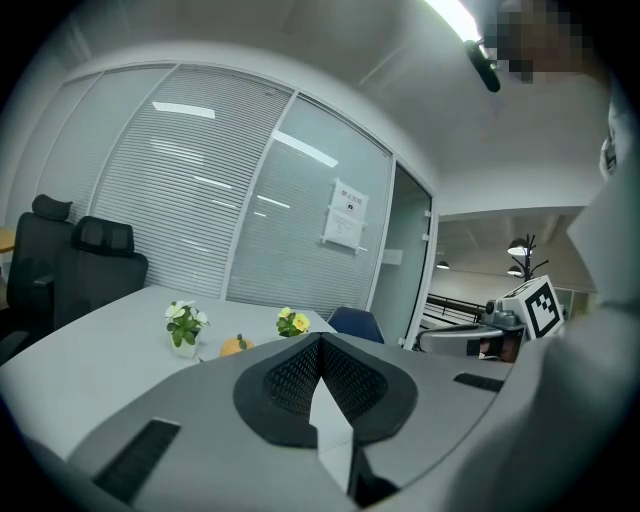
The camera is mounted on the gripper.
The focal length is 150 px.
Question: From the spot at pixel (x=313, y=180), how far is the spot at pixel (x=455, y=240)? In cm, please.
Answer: 373.9

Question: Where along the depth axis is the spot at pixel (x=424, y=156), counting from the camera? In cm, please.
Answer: 163.3

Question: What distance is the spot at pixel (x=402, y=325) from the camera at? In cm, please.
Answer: 170.0

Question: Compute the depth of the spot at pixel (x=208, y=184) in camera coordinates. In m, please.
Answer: 0.700

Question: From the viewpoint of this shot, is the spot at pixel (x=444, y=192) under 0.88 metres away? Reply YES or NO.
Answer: NO

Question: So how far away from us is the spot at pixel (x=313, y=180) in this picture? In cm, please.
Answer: 99.3

